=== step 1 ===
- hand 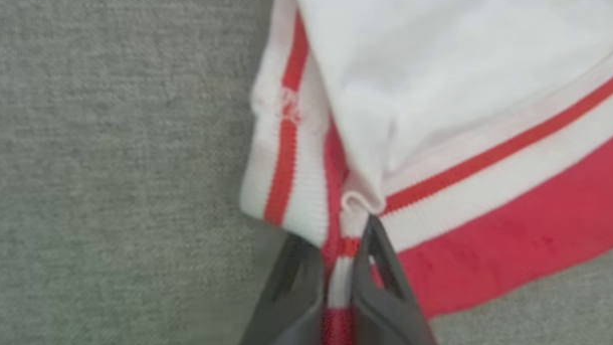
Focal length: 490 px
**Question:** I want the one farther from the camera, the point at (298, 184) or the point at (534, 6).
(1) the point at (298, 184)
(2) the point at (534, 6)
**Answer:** (2)

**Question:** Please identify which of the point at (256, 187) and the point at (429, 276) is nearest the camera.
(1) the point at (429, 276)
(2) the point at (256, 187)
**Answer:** (2)

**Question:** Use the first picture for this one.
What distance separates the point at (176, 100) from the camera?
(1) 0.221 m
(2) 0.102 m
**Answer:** (2)

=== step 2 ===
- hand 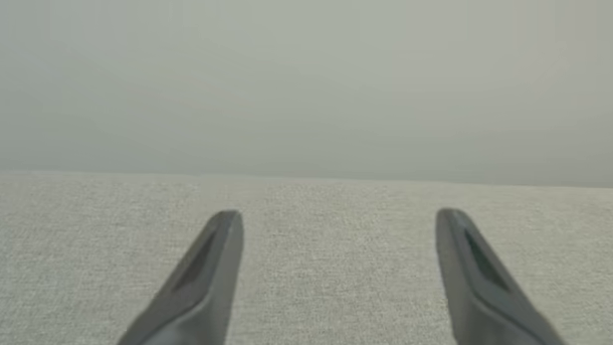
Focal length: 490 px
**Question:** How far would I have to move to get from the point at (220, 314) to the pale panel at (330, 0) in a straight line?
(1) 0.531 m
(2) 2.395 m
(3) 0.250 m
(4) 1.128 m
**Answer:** (1)

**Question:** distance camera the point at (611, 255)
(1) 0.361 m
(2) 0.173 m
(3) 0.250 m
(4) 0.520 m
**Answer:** (1)

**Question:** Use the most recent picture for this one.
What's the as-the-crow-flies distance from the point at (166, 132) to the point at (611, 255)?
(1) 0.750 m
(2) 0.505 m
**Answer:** (2)

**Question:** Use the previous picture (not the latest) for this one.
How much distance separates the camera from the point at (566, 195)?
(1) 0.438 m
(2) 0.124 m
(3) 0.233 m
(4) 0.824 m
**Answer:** (2)

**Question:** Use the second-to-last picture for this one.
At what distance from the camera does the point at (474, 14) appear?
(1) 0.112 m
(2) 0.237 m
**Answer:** (1)

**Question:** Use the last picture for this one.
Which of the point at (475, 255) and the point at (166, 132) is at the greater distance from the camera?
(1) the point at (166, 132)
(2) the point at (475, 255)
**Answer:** (1)

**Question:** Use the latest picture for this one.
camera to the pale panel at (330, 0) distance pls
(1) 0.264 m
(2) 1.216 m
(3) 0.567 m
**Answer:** (3)

